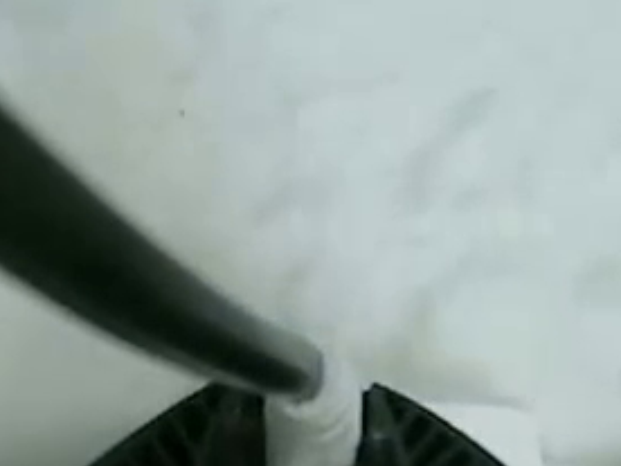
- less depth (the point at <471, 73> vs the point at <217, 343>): point at <217, 343>
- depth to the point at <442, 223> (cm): 19
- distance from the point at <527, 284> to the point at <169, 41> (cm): 8
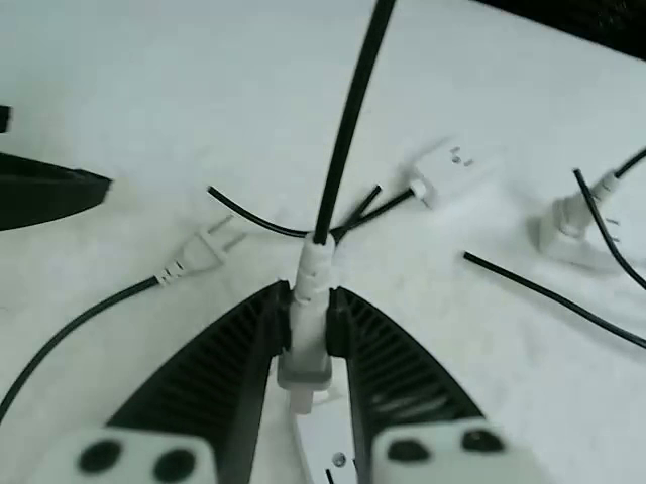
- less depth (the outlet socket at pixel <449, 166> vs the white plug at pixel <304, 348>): white plug
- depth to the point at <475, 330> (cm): 24
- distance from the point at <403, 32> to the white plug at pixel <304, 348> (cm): 32
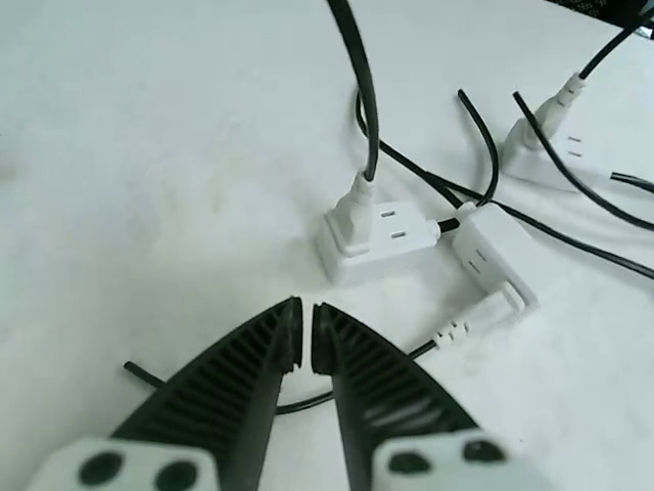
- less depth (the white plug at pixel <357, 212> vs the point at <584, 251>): white plug at pixel <357, 212>
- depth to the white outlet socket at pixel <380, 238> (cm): 20
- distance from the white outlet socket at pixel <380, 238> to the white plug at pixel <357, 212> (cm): 3
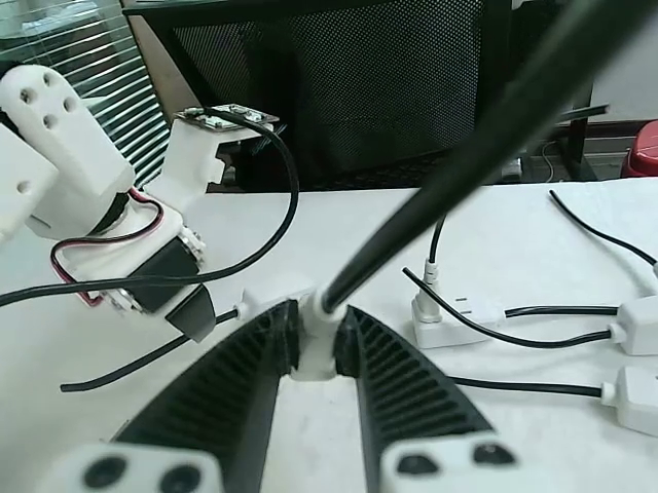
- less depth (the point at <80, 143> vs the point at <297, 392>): point at <80, 143>
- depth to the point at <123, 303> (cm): 20
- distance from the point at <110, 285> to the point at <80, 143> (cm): 6
